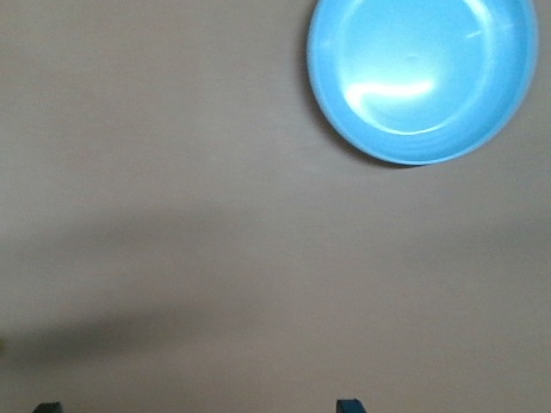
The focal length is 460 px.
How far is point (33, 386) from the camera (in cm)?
46.0
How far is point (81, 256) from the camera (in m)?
0.443
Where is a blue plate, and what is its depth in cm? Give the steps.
Location: (421, 51)
Edges: (307, 58), (536, 58)
Apparent size = 536 − 307 = 229 px
Actual size ≈ 20.2 cm
Depth = focal length × actual size / apparent size = 460 × 20.2 / 229 = 40.6 cm
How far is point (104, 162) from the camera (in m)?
0.431
